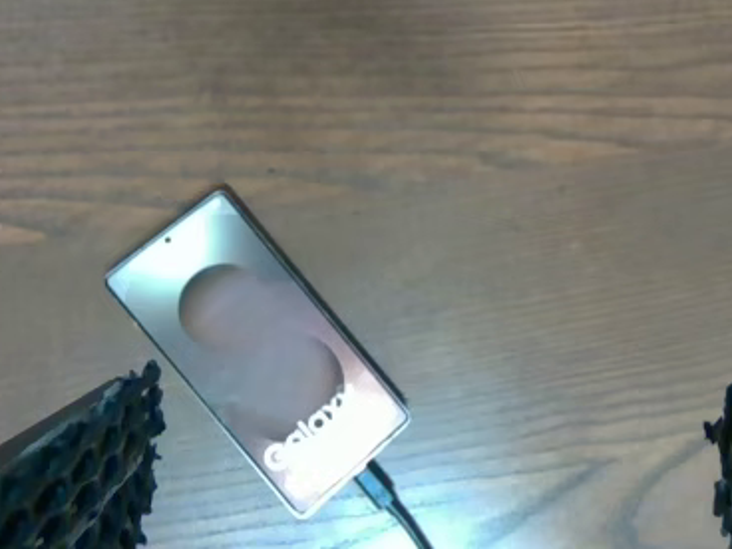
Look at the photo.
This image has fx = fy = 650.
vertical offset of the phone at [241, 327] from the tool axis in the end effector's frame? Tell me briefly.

It's 5.6 inches down.

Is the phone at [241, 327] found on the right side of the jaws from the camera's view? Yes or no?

No

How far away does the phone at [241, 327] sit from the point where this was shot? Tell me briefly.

Maybe 13.5 inches.

